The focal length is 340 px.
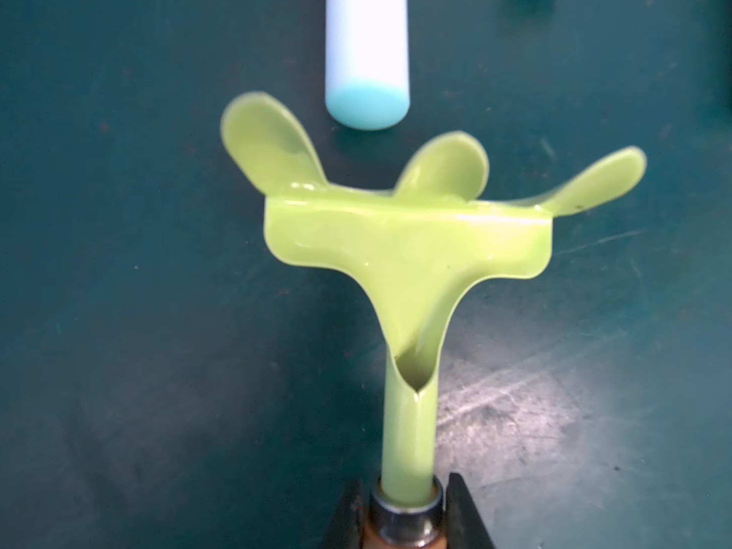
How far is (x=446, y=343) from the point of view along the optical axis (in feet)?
0.382

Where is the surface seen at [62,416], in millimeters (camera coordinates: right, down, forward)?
(-91, 41, 112)

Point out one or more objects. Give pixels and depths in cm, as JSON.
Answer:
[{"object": "pale handle", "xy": [366, 44], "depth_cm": 9.5}]

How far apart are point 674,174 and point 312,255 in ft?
0.467

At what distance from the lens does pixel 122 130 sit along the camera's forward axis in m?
0.113

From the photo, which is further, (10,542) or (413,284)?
(10,542)

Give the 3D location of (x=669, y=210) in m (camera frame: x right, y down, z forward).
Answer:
(0.120, -0.024, 0.120)

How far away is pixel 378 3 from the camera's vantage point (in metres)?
0.095

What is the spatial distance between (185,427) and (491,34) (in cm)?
16.2

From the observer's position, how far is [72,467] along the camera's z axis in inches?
4.43

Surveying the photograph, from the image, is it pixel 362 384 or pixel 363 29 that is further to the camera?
pixel 362 384

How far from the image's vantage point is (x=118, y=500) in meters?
0.113

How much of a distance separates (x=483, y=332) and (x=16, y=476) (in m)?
0.152

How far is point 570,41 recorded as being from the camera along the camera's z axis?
0.119m

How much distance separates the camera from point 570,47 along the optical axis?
4.67 inches

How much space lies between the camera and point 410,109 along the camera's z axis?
4.57 inches

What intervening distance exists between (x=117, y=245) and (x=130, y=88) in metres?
0.045
